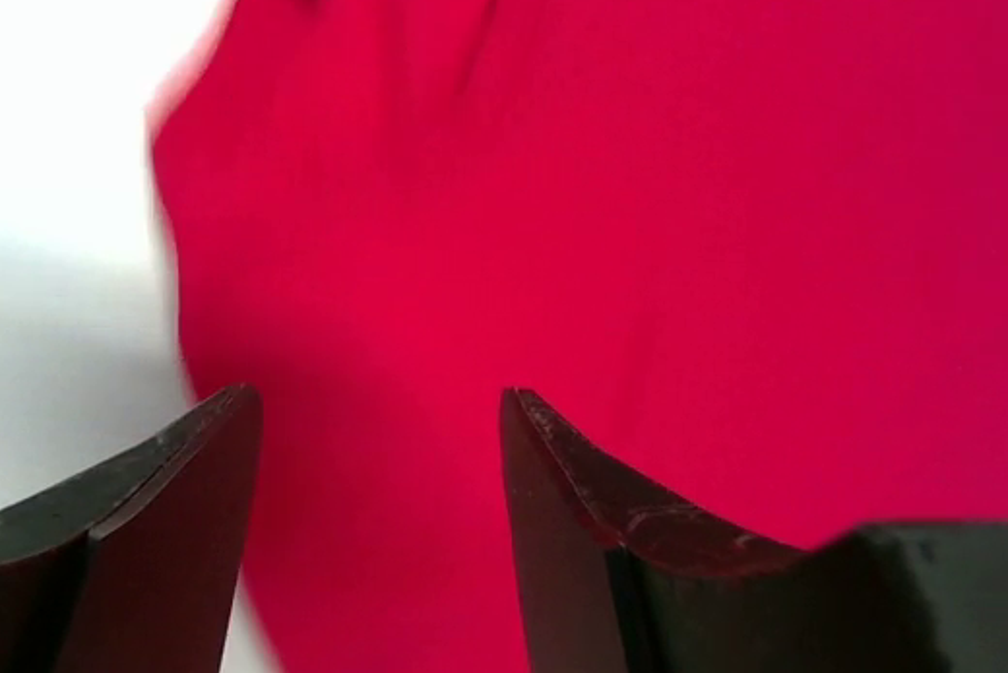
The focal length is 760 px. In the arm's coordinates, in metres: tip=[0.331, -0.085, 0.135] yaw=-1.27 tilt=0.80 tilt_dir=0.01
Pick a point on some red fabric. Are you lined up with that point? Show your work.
Red fabric: at (654, 138)
Going straight down, the gripper lands at: (296, 328)
Gap right in the image ~ 0.131 m
Gap up in the image ~ 0.066 m
Image right, in the arm's axes = (cos(yaw), sin(yaw)) = (cos(-1.27), sin(-1.27)) = (0.296, -0.955)
Image up, in the arm's axes = (-sin(yaw), cos(yaw)) = (0.955, 0.296)
Move = gap right * image right + gap up * image up = 0.131 * (0.296, -0.955) + 0.066 * (0.955, 0.296) = (0.102, -0.106) m
Goal = tip + move = (0.331, -0.085) + (0.102, -0.106) = (0.433, -0.191) m
Distance to move = sqrt(0.102**2 + (-0.106)**2) = 0.147 m
Lined up (within 0.02 m)? 0.147 >= 0.02, so no
